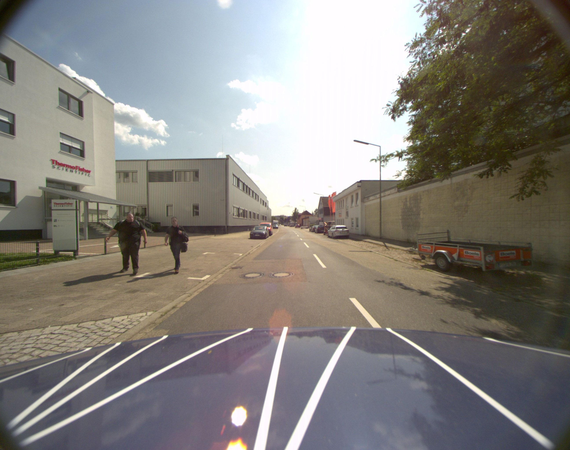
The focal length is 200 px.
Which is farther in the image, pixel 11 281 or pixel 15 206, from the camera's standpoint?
pixel 15 206

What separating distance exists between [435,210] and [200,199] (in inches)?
1039

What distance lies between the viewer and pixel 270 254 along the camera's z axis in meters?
11.3

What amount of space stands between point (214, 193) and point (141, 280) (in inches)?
917

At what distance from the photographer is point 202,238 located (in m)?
20.4

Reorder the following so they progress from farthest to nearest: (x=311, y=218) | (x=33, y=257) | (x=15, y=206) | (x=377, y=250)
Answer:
1. (x=311, y=218)
2. (x=15, y=206)
3. (x=377, y=250)
4. (x=33, y=257)

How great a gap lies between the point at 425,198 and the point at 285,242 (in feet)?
34.0

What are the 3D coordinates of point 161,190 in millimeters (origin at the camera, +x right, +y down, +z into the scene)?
(-17391, -5165, 27994)

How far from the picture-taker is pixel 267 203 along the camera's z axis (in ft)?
233

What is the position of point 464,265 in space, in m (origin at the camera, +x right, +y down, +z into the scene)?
(5.34, 1.14, 5.99)

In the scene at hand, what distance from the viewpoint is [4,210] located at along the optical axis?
42.2ft

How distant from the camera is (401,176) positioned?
46.1 ft

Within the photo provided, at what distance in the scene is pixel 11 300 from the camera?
4326 millimetres

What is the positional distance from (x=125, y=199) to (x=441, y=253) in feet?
116

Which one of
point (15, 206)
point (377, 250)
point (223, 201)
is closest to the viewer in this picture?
point (377, 250)

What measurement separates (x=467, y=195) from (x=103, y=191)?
29.7 meters

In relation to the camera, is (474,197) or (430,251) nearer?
(430,251)

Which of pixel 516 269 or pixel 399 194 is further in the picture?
pixel 399 194

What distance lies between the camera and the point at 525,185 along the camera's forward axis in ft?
20.7

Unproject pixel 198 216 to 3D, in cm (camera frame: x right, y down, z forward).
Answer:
(-1227, -152, 2808)

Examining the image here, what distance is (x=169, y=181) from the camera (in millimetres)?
34520

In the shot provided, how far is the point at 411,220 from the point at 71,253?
1857cm

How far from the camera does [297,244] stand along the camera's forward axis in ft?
50.7
